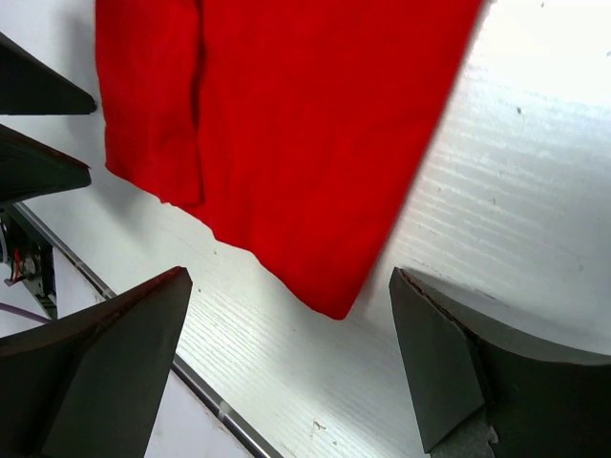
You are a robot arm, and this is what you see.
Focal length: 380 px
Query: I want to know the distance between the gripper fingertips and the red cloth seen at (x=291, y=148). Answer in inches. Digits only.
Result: 2.3
